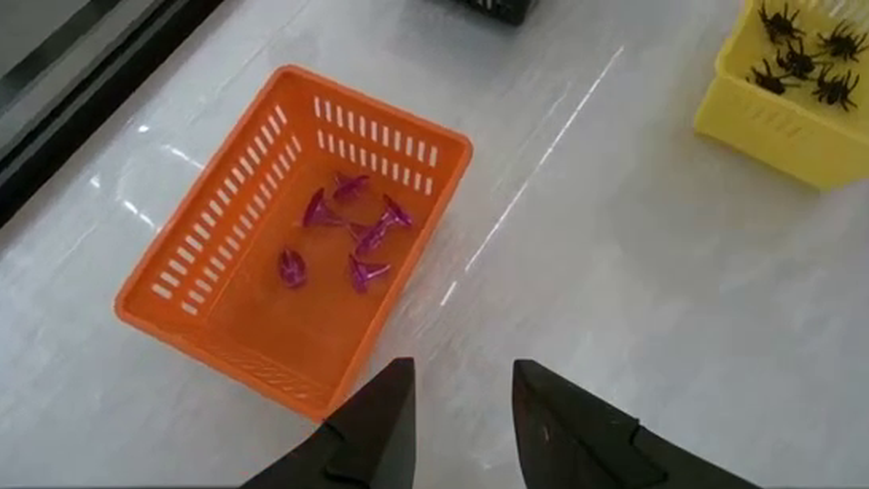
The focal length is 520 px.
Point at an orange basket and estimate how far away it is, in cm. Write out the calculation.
Pixel: (209, 271)
Endpoints: (220, 371), (365, 94)
Span in pixels = √((365 - 220)² + (371 - 94)²) = 313 px
Actual span ≈ 15.2 cm
Distance = focal length × actual span / span in pixels = 520 × 15.2 / 313 = 25.3 cm
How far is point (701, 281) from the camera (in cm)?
29.3
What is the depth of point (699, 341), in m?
0.282
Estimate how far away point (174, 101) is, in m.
0.331
